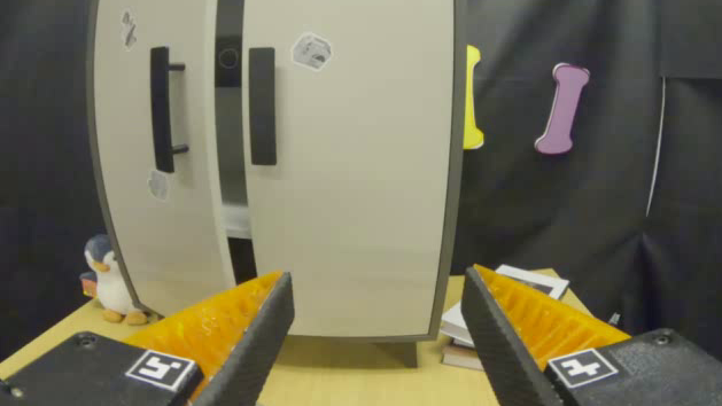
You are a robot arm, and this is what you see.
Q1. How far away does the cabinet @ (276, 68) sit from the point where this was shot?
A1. 37.0 cm

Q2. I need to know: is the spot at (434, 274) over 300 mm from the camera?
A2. Yes

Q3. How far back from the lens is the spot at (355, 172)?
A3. 43.0 cm

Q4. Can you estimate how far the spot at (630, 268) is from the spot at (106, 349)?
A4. 142.5 cm

